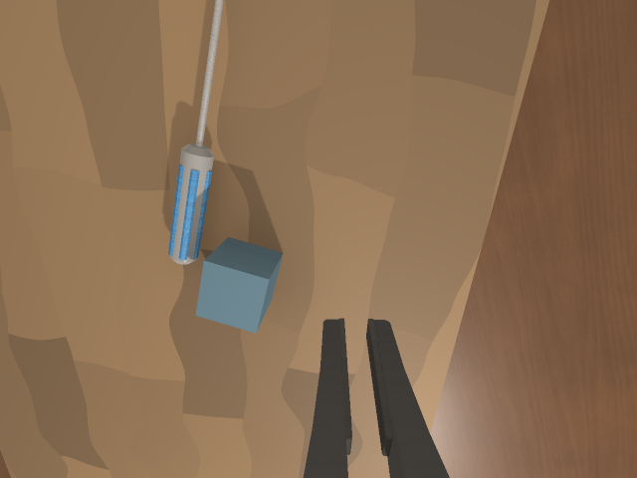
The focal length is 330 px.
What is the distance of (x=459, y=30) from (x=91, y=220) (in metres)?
0.20

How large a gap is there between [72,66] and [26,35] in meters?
0.02

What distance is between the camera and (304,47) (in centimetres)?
14.4

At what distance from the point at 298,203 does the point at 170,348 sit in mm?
129

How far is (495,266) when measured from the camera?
170 mm

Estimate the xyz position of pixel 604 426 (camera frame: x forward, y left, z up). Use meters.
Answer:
(0.197, -0.170, -0.112)

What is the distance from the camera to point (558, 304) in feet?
0.57

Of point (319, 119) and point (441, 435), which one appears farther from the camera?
point (441, 435)

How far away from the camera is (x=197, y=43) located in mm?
148

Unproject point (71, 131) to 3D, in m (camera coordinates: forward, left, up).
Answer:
(0.169, 0.126, 0.054)

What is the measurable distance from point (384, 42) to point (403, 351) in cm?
15.9

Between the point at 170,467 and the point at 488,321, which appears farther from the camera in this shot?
the point at 170,467

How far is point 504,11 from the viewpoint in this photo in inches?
5.19

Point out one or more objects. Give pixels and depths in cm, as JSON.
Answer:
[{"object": "cube", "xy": [238, 284], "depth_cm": 15.3}, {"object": "screwdriver", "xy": [194, 172], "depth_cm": 15.3}]

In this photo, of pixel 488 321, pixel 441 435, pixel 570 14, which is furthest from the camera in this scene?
pixel 441 435

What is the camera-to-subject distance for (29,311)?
214 mm

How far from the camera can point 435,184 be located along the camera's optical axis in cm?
15.8

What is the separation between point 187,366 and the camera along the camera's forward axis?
0.708ft
